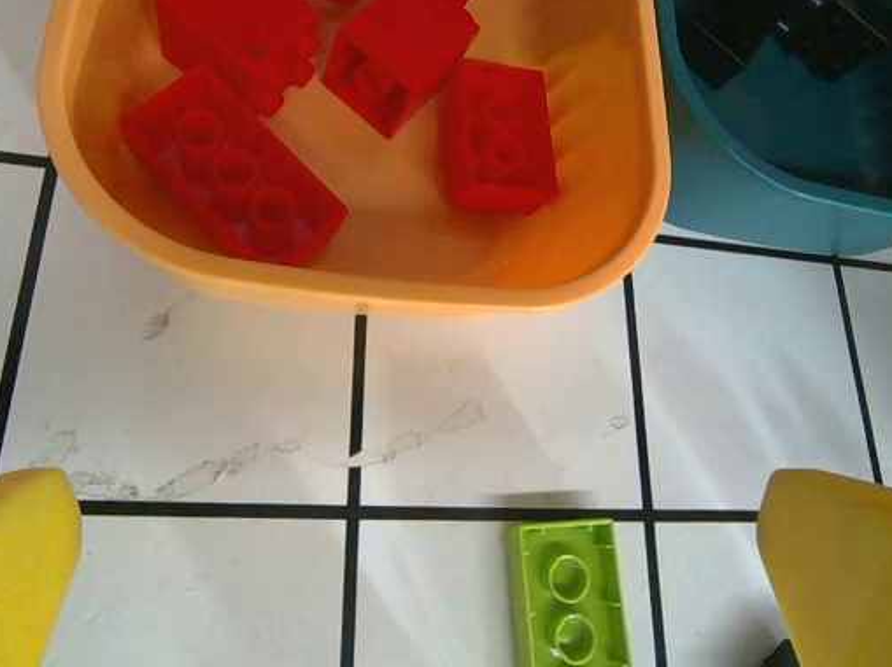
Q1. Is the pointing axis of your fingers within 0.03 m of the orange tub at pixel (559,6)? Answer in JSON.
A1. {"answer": false}

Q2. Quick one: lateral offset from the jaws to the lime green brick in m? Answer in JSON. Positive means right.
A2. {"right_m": 0.046}

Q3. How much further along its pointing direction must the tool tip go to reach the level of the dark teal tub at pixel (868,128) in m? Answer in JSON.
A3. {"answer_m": 0.232}

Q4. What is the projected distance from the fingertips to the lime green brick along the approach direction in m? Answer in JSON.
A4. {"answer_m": 0.068}

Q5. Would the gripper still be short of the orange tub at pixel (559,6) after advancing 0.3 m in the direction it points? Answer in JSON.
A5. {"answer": false}

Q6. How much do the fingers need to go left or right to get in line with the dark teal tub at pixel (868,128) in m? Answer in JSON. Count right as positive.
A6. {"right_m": 0.204}

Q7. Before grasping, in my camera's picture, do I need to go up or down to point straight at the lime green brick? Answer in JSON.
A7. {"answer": "down"}

